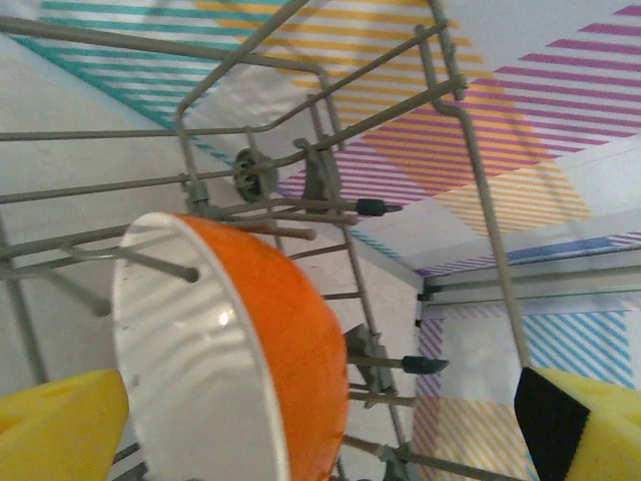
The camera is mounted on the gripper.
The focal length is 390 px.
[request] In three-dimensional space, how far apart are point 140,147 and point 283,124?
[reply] 3.4 in.
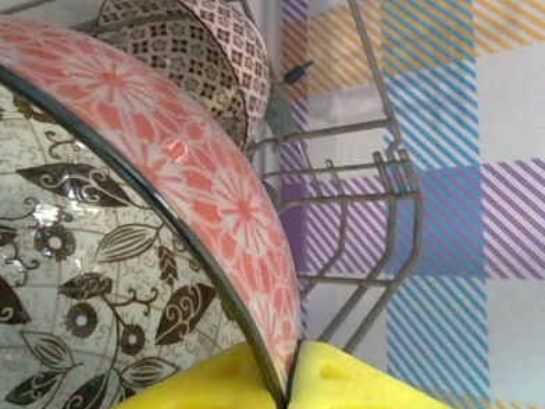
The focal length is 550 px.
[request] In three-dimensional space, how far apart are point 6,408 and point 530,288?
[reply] 14.1 in.
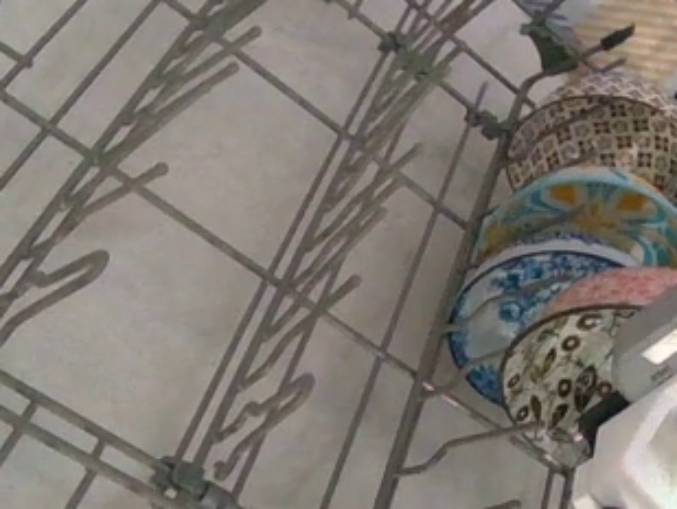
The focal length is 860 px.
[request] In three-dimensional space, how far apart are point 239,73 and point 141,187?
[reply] 4.4 in.
